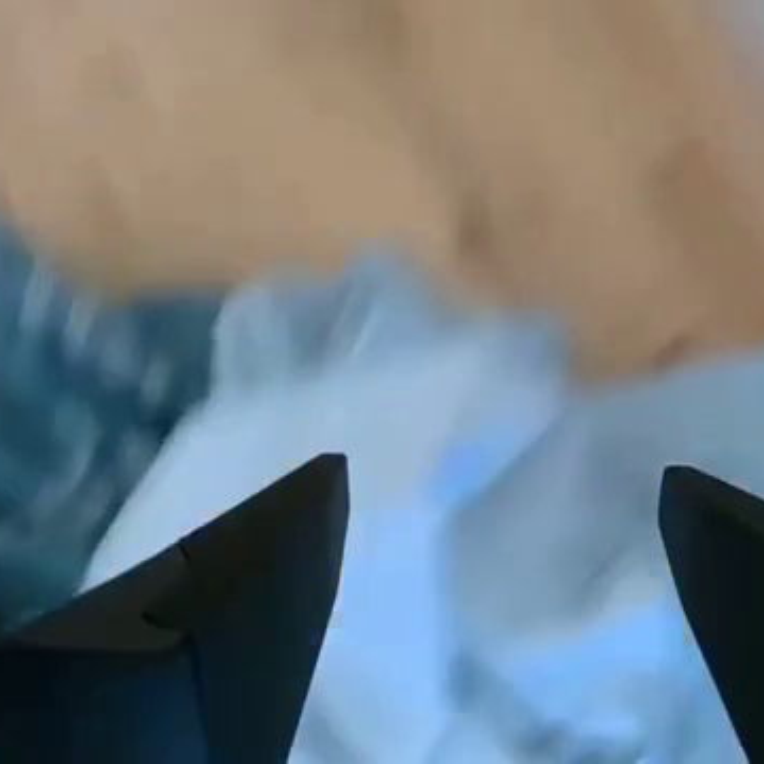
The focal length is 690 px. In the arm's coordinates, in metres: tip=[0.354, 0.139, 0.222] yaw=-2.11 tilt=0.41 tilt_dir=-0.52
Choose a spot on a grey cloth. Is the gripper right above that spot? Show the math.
Grey cloth: pixel (51, 378)
Going straight down, the gripper lands at: (469, 443)
Error right in the image ~ -0.202 m
Error up in the image ~ 0.030 m
Image right, in the arm's axes = (cos(yaw), sin(yaw)) = (cos(-2.11), sin(-2.11)) = (-0.513, -0.858)
Image up, in the arm's axes = (-sin(yaw), cos(yaw)) = (0.858, -0.513)
Move = error right * image right + error up * image up = -0.202 * (-0.513, -0.858) + 0.030 * (0.858, -0.513) = (0.129, 0.158) m
New position = tip + move = (0.354, 0.139) + (0.129, 0.158) = (0.483, 0.297) m
Length of the move = sqrt(0.129**2 + 0.158**2) = 0.204 m
Lined up (within 0.02 m)? 0.204 >= 0.02, so no
